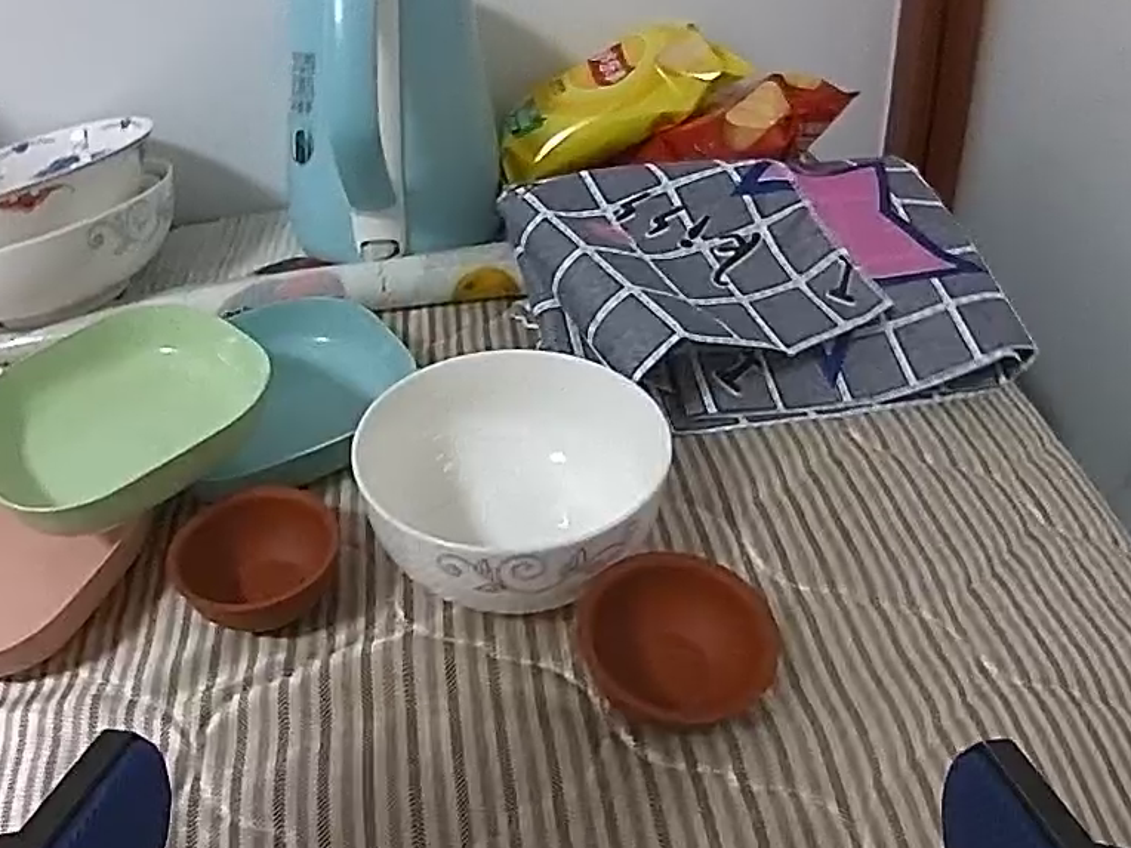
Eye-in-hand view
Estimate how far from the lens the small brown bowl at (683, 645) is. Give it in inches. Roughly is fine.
Maybe 13 inches.
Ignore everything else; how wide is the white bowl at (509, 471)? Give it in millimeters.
Looks like 115 millimeters.
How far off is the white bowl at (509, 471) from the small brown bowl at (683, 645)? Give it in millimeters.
108 millimeters or so.
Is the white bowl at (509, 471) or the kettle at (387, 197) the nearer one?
The white bowl, I think.
